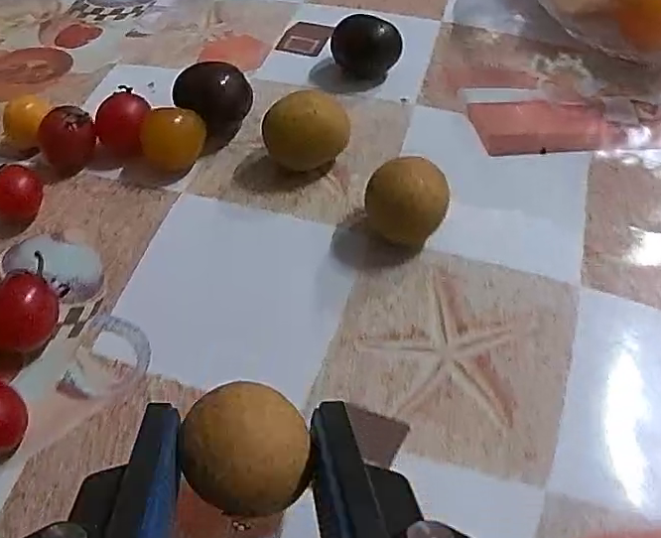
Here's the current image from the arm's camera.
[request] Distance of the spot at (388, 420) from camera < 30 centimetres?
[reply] yes
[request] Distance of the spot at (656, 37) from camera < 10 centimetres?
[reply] no
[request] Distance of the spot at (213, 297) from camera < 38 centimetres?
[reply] yes
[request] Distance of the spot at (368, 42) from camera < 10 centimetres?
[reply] no
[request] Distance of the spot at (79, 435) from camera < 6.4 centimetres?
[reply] no
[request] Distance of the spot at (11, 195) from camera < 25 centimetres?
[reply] yes
